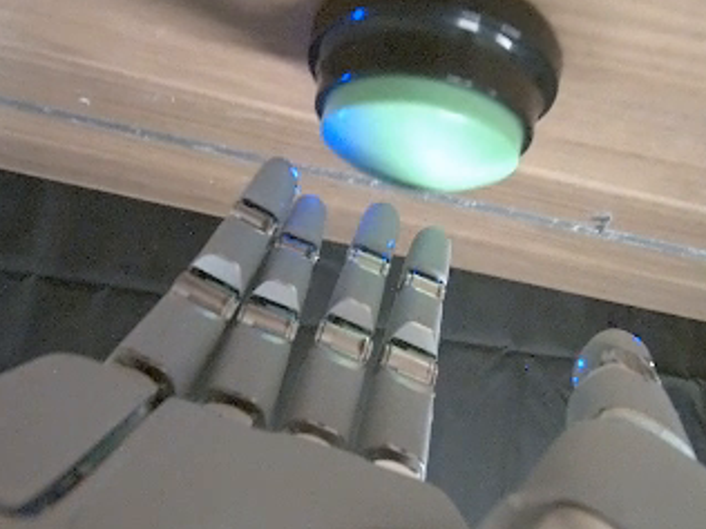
Please compute the straight-line distance between the button at (430, 90) and the point at (582, 83).
Answer:
6.9 cm
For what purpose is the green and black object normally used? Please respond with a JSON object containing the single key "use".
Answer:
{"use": "It is pressed to trigger an action or send a signal."}
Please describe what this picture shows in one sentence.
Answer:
A grey robotic hand is extended towards a large green push button with a black base, which is set against a wooden surface with dark material visible beyond its edge.
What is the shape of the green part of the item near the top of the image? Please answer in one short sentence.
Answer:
It is a rounded dome.
